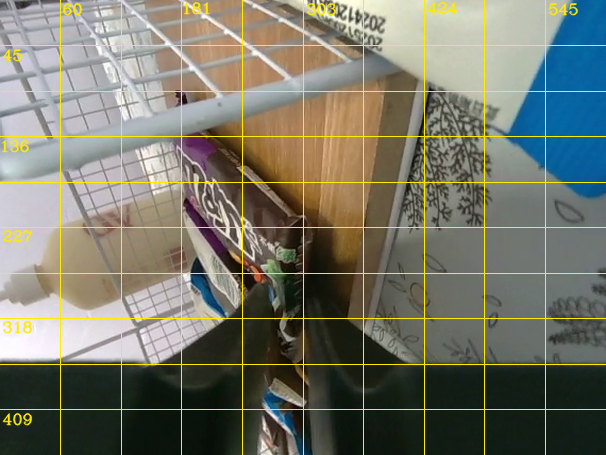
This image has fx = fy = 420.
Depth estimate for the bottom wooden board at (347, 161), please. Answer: 0.10 metres.
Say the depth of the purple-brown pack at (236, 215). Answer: 0.15 metres.
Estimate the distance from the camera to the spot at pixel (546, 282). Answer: 0.08 metres.
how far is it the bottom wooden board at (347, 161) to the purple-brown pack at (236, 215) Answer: 0.06 metres.
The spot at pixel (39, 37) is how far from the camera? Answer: 0.53 metres.
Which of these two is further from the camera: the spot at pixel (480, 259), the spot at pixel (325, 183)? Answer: The spot at pixel (325, 183).
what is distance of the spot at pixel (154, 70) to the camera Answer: 0.30 metres.
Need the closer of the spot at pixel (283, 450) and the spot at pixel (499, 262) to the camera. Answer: The spot at pixel (499, 262).
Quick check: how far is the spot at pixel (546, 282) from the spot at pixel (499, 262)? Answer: 0.01 metres.
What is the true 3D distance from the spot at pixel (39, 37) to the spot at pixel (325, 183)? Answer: 0.58 metres.
